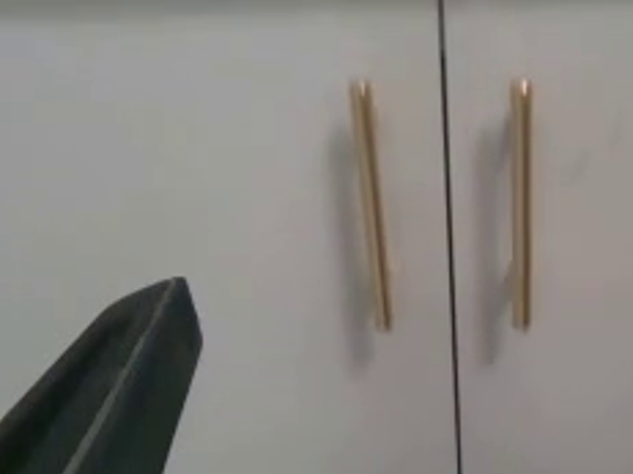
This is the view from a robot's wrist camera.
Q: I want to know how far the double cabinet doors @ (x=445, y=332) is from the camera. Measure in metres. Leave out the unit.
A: 0.519
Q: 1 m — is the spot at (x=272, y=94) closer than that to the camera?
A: Yes.
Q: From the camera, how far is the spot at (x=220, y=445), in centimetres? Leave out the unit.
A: 58.5
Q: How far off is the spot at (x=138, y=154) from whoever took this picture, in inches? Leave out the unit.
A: 19.5
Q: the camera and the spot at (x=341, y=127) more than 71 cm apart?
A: No.
